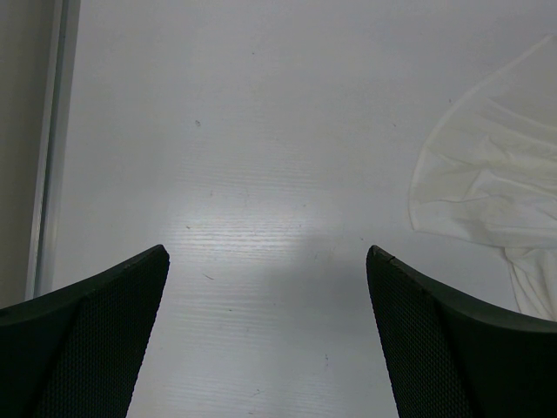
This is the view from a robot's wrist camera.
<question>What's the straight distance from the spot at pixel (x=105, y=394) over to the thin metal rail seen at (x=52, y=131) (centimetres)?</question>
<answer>Roughly 40.4 cm.</answer>
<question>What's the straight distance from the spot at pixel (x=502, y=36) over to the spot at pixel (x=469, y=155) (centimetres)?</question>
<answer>Roughly 14.0 cm.</answer>
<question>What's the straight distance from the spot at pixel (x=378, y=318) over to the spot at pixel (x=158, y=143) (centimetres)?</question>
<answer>Roughly 32.9 cm.</answer>
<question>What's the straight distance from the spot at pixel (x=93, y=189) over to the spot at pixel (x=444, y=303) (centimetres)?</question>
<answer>Roughly 39.2 cm.</answer>
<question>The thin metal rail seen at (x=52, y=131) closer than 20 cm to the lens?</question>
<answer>No.</answer>
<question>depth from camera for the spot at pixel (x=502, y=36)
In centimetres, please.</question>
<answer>Its depth is about 37.0 cm.</answer>
